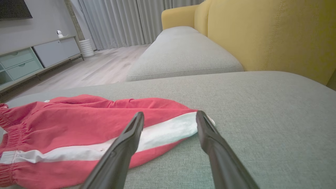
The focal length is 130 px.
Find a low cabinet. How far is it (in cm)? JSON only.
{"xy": [39, 55], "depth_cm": 178.5}
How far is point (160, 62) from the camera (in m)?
0.63
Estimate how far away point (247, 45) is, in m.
0.56
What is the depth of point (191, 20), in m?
2.35
